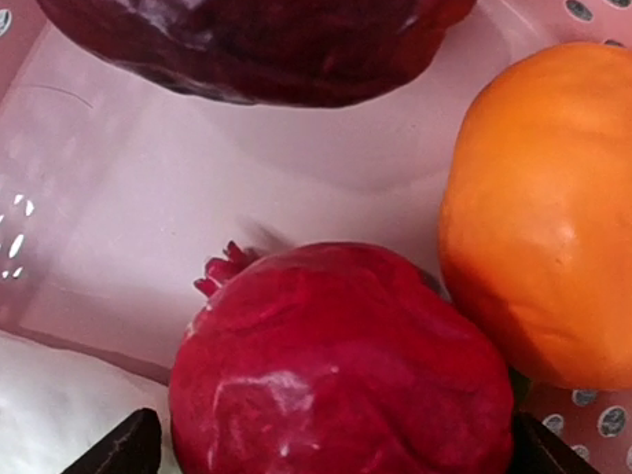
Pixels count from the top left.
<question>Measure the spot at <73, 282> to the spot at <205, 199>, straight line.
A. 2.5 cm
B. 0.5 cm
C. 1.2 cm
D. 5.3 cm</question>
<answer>D.</answer>
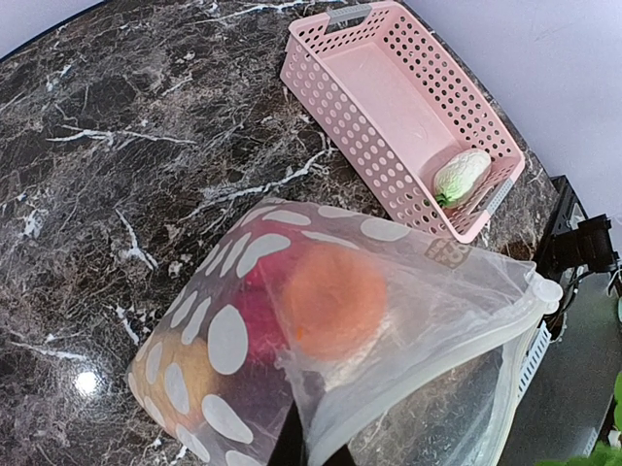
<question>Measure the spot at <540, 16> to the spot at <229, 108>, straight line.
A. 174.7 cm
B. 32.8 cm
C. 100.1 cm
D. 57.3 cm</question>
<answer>D.</answer>
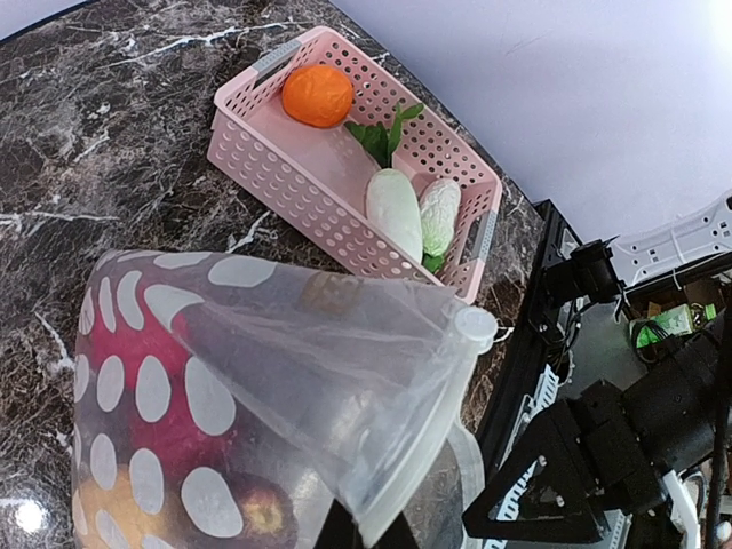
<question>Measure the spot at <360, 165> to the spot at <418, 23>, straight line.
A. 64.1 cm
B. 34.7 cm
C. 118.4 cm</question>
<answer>B.</answer>
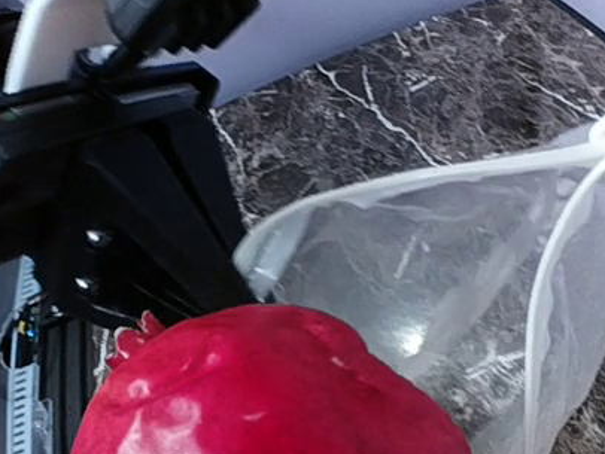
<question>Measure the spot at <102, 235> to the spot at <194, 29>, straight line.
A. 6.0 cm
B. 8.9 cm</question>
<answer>A.</answer>
